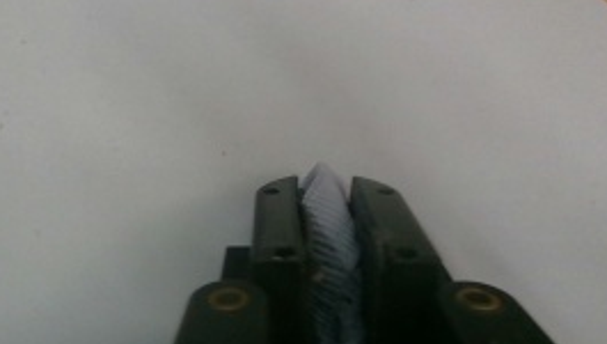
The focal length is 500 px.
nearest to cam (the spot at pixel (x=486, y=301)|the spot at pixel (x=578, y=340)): spot at pixel (x=486, y=301)
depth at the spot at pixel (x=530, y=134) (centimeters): 13
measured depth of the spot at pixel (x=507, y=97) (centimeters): 14
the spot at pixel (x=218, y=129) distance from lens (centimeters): 12
